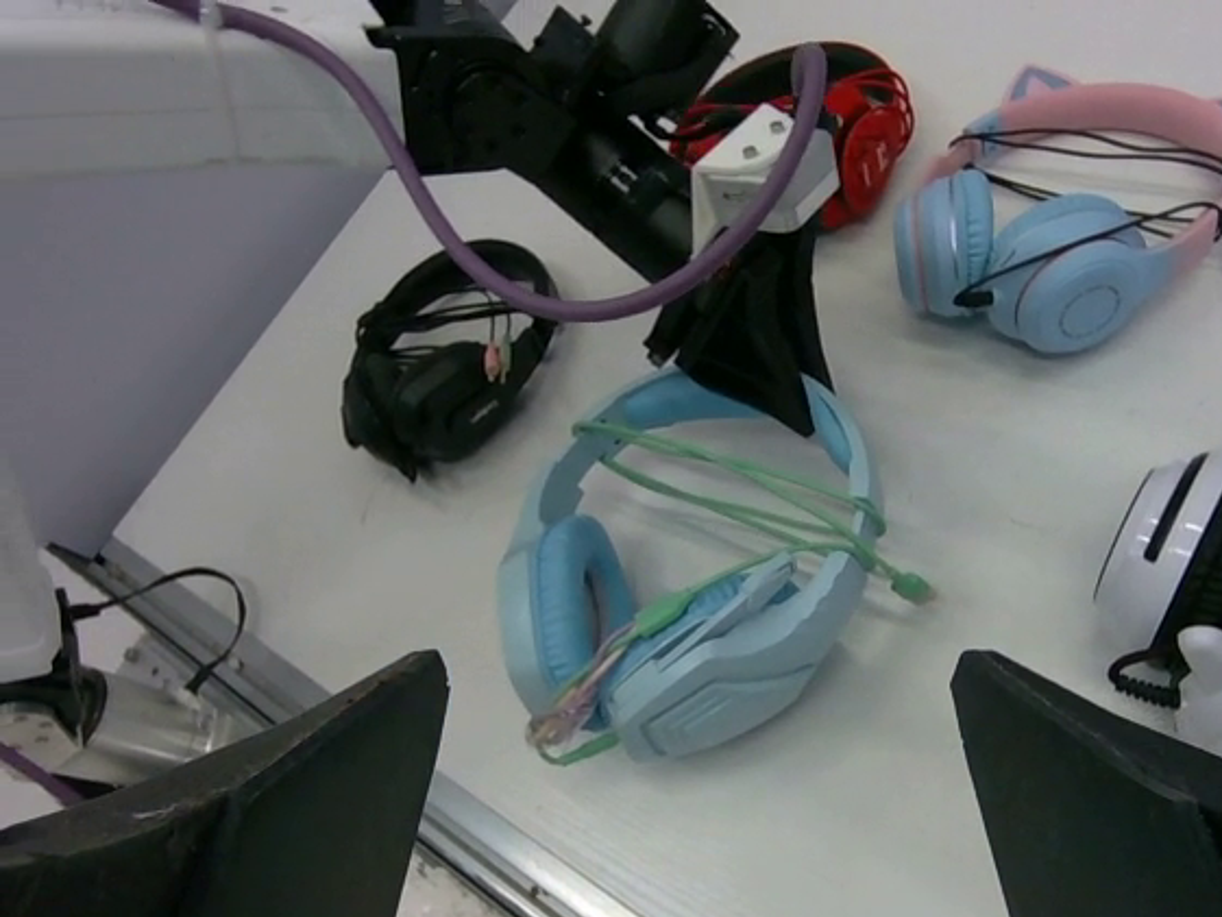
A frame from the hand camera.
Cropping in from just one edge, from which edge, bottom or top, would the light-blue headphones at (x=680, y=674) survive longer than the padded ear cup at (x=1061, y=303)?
top
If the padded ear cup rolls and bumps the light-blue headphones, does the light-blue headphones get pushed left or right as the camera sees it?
left
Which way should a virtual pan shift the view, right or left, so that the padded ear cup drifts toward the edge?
left
